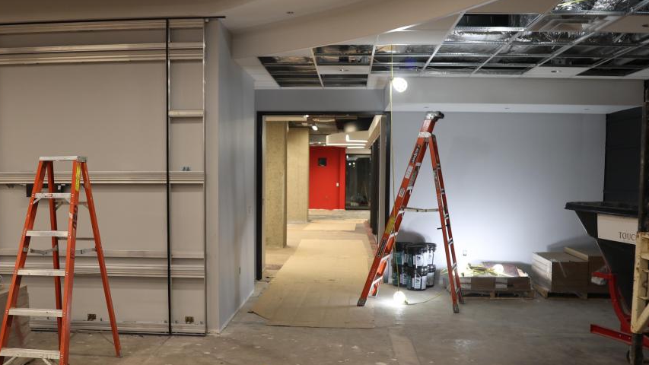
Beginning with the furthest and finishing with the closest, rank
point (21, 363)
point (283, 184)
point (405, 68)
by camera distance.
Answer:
point (283, 184) > point (405, 68) > point (21, 363)

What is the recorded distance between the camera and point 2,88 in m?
4.75

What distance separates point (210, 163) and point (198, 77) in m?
0.81

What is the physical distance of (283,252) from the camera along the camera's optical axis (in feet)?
32.9

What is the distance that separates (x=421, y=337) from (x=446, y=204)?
2.43m

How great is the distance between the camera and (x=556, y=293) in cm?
654

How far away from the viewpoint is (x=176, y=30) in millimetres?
4711

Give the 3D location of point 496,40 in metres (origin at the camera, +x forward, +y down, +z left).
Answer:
(5.12, -1.37, -1.66)

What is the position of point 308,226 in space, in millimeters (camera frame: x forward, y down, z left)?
(15164, 1317, 495)

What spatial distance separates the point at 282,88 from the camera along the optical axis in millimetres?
7323

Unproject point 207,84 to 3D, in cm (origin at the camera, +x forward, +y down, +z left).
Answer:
(470, -90, 109)

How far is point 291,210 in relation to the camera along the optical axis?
16.7 m

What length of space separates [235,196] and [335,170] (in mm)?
17716

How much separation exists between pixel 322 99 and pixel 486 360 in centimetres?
430

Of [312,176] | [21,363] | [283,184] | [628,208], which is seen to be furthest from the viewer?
[312,176]

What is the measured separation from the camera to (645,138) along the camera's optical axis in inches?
100

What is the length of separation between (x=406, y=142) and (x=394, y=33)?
8.97 ft

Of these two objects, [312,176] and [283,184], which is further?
[312,176]

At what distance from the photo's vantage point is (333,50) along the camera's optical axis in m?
5.41

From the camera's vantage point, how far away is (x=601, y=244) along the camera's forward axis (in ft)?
16.3

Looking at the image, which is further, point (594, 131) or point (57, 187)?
point (594, 131)

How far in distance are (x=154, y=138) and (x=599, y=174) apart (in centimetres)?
607

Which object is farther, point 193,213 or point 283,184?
point 283,184
